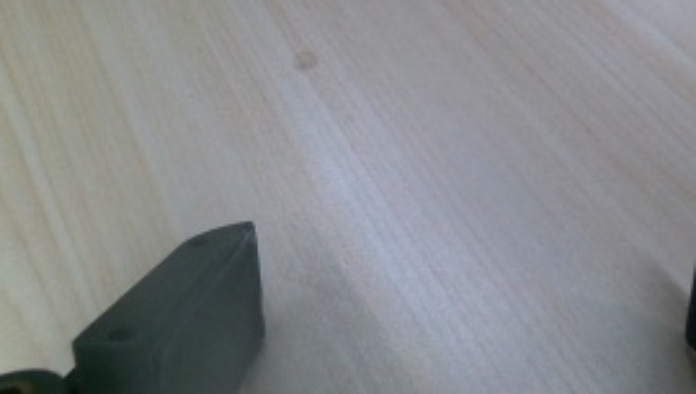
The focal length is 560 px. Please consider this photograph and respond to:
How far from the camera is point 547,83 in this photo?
12.9 cm

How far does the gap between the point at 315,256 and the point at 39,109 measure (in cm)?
8.0

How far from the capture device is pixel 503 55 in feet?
0.44

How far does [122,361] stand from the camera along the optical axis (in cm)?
6.3

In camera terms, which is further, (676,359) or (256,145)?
(256,145)

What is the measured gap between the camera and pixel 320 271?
11.2 cm

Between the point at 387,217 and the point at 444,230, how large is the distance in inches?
0.48

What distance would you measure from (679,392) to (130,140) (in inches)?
4.95

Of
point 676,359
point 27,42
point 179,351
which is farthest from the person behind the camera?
point 27,42

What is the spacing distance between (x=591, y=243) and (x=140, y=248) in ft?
0.30

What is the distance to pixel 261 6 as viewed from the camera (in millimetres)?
155

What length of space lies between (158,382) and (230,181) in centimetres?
6.7

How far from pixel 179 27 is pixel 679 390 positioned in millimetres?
143

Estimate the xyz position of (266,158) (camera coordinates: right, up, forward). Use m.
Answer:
(-0.017, 0.008, 0.128)

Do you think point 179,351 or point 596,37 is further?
point 596,37

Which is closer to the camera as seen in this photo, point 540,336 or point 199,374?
point 199,374

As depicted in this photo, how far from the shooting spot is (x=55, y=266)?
0.12 m

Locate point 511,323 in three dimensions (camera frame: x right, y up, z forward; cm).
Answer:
(3.1, -2.4, 10.1)

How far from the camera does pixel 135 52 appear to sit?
0.15 metres

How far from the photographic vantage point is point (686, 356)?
9.3 centimetres

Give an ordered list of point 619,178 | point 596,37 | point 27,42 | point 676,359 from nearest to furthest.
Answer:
point 676,359, point 619,178, point 596,37, point 27,42

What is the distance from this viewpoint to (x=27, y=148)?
0.14m

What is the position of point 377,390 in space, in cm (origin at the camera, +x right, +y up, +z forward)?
(0.5, -3.4, 9.8)
